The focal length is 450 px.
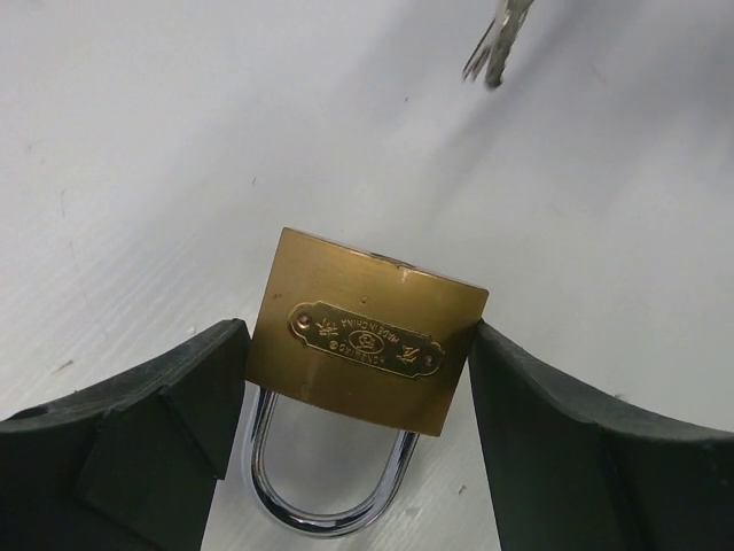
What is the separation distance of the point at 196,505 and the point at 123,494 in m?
0.035

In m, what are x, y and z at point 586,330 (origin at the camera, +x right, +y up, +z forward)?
(0.104, -0.024, 0.216)

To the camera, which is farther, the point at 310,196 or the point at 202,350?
the point at 310,196

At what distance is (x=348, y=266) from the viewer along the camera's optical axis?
13.3 cm

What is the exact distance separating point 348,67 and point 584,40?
0.474 ft

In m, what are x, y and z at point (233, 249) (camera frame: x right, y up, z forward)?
(-0.061, 0.013, 0.197)

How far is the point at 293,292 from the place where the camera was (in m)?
0.135

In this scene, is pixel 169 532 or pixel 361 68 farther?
pixel 361 68

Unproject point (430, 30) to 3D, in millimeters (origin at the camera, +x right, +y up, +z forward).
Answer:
(32, 137, 244)

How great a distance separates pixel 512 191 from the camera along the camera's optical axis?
0.228m

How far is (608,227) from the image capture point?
233 mm

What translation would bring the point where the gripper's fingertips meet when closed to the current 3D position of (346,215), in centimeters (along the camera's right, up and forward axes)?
(-0.7, 4.6, 6.0)

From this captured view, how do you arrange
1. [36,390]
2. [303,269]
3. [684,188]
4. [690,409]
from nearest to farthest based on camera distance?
[303,269] < [36,390] < [690,409] < [684,188]

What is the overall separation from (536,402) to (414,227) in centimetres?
13.7

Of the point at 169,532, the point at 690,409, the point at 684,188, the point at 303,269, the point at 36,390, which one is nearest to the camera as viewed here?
the point at 169,532

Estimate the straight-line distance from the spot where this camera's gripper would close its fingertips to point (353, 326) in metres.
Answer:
0.016

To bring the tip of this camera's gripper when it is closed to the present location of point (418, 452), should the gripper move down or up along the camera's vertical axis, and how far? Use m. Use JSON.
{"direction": "down", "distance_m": 0.057}

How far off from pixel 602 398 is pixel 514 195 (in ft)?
0.524

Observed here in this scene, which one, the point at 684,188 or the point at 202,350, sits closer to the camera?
the point at 202,350

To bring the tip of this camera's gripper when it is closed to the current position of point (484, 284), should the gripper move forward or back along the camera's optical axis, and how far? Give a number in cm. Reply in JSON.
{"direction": "forward", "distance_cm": 6.3}

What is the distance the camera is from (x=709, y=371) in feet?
0.730

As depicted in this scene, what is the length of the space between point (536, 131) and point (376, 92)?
88 millimetres

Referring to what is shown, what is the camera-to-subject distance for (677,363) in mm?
220

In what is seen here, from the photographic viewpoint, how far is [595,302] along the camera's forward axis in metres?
0.221

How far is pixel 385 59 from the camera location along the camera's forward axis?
0.235 metres

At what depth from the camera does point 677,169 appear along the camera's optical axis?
0.250 meters

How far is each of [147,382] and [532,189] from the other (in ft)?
0.661
